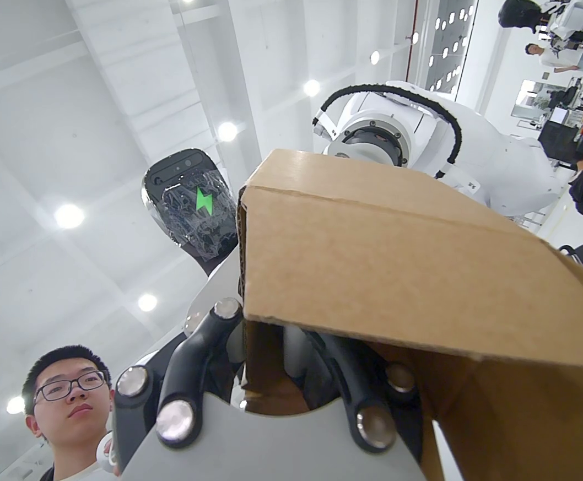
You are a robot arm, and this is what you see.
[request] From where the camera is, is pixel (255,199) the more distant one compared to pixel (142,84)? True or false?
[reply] False.
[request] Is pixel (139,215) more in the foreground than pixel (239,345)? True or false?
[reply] False.
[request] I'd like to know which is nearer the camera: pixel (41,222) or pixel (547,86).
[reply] Pixel (41,222).
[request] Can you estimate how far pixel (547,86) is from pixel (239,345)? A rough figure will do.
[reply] 6.5 meters.
